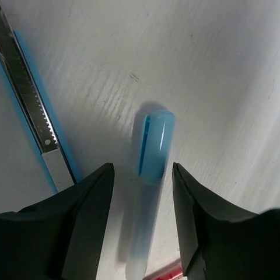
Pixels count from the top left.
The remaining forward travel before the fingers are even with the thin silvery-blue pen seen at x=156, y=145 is 0.7 centimeters.
